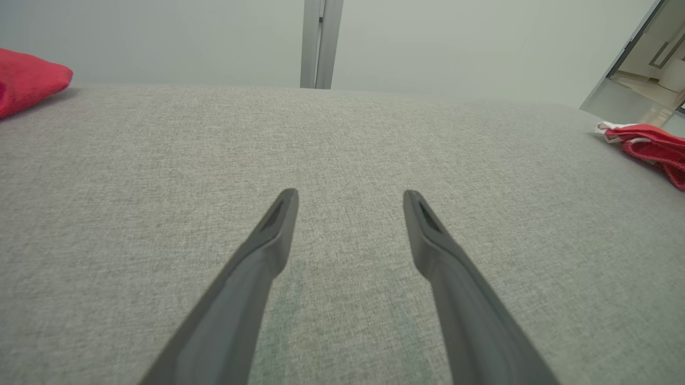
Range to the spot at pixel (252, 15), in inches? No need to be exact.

20

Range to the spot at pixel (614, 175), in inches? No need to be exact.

11

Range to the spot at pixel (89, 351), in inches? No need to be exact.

4

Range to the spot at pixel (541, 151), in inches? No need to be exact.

11

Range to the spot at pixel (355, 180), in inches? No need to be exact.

7

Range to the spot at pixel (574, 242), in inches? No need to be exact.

7

